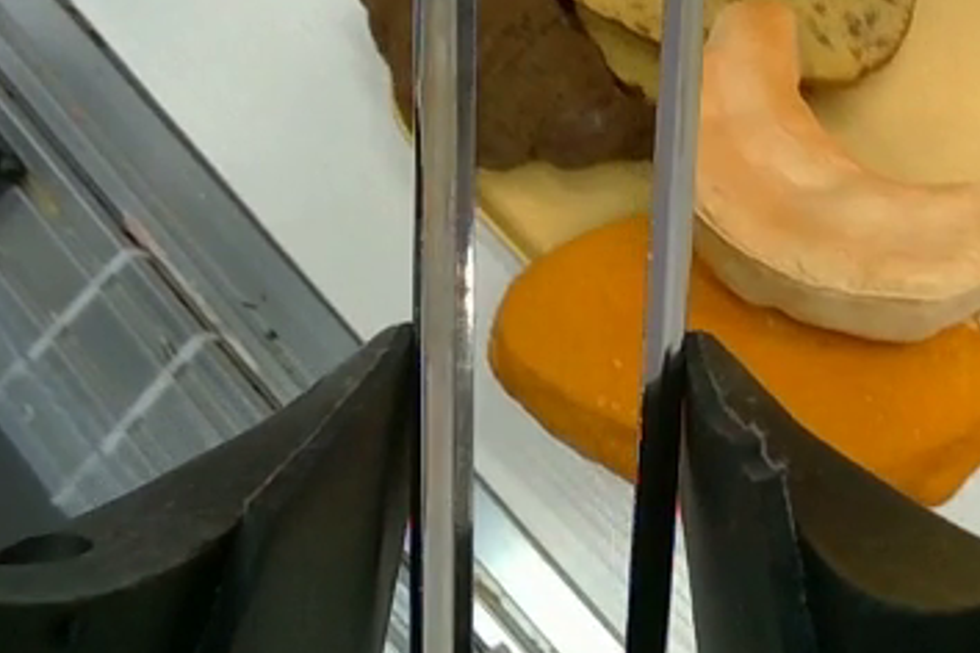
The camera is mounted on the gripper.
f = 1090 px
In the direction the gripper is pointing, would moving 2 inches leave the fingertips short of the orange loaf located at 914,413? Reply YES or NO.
YES
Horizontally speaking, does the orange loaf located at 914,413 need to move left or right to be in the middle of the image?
left
